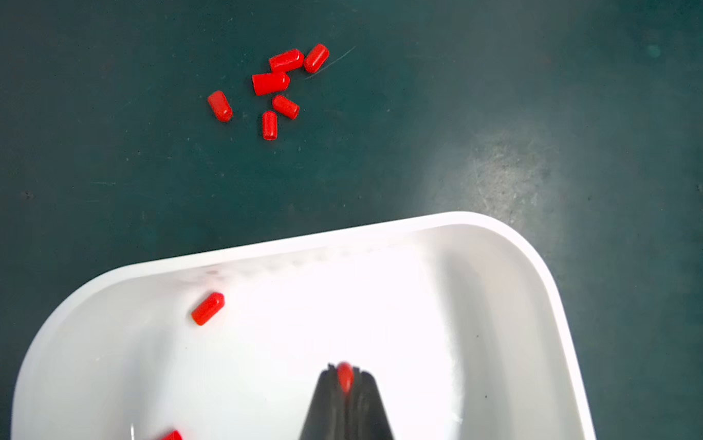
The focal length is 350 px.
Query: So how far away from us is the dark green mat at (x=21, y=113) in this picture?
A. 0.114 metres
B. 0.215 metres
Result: B
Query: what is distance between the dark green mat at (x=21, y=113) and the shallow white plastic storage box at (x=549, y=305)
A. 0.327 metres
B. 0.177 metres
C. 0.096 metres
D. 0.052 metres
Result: A
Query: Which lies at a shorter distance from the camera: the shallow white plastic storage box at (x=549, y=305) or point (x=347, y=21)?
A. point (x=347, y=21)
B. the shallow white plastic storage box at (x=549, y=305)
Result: B
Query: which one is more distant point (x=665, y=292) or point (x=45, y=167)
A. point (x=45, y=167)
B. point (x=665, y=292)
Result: B
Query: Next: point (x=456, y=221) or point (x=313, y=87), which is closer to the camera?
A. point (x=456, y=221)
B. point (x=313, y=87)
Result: A
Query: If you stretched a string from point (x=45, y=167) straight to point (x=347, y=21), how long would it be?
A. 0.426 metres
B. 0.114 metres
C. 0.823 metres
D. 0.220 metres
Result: D
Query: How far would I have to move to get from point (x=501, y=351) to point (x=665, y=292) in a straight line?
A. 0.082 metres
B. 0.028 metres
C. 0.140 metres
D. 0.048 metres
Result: C
